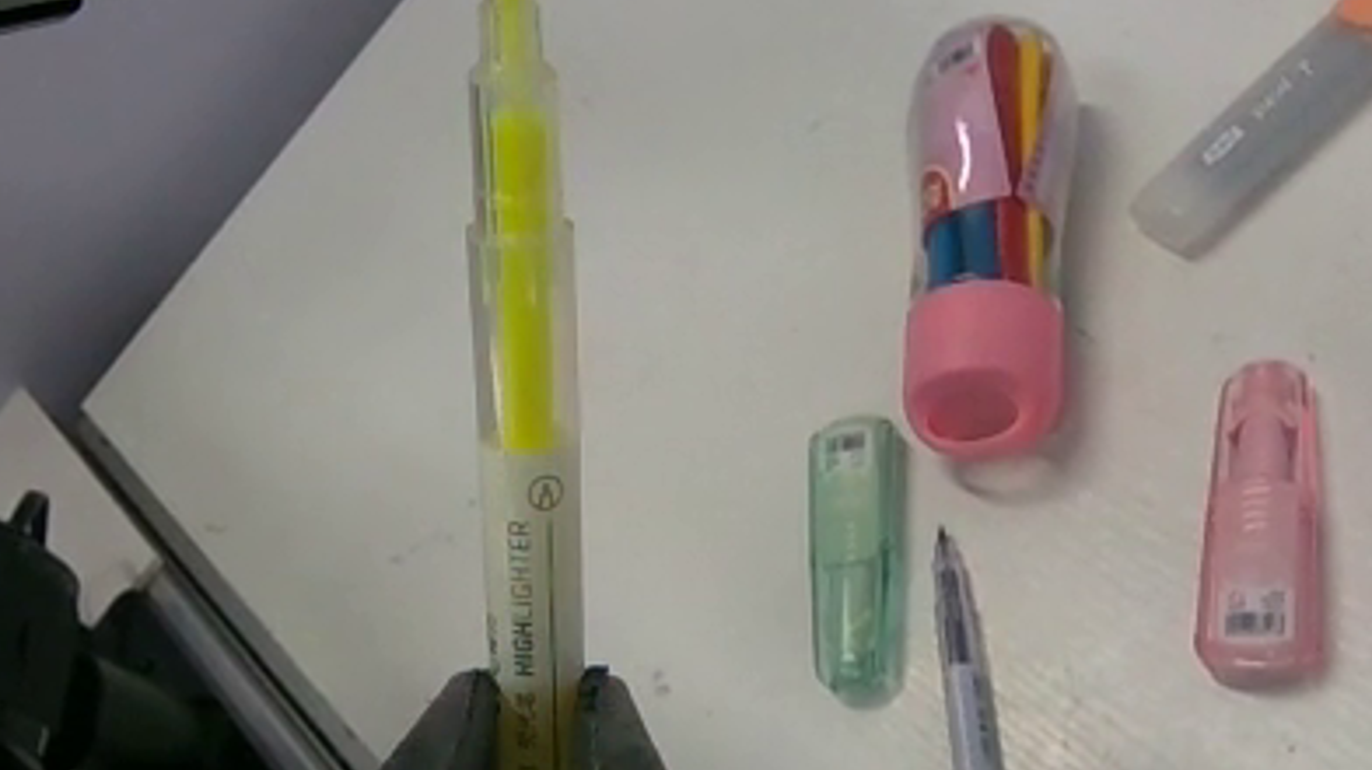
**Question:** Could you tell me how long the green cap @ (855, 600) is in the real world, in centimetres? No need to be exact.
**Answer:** Around 8cm

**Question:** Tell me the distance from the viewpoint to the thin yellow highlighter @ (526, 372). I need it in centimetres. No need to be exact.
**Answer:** Around 13cm

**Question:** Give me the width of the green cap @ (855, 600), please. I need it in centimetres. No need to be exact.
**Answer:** Around 3cm

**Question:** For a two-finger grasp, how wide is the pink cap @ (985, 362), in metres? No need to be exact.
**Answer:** Around 0.04m

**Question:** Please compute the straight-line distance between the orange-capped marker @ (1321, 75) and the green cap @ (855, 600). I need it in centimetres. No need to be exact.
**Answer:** Around 19cm

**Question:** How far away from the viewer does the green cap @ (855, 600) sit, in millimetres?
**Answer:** Around 382mm

